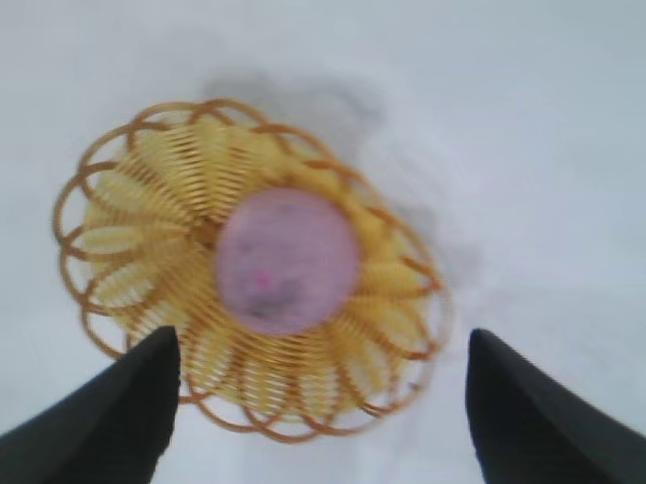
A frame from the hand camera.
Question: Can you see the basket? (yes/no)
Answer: yes

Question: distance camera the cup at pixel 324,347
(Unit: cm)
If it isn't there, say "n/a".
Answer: n/a

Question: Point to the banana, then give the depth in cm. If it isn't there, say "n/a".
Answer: n/a

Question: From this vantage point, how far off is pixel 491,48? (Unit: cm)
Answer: 25.7 cm

